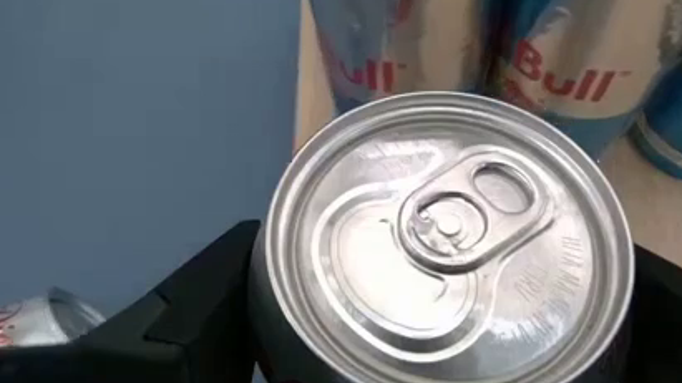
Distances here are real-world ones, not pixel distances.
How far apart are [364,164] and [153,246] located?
218 mm

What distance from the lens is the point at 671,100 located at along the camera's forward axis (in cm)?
17.5

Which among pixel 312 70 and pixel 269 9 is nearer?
pixel 312 70

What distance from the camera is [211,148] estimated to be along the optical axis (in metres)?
0.30

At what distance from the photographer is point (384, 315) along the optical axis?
77 mm

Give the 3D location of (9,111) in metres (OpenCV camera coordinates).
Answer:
(-0.196, -0.048, 0.333)

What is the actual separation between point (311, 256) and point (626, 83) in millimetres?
103

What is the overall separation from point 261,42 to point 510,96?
0.679 feet

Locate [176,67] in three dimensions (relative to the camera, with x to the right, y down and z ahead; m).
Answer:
(-0.098, -0.075, 0.330)

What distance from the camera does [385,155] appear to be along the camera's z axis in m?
0.09

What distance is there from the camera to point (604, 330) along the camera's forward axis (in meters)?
0.07

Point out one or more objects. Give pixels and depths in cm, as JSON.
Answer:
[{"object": "silver can", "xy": [448, 227], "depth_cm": 8.2}]

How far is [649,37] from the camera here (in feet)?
0.39

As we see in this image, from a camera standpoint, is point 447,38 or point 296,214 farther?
point 447,38

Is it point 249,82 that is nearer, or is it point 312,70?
point 312,70

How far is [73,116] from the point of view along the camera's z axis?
1.066 ft

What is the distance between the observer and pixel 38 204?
0.30 metres
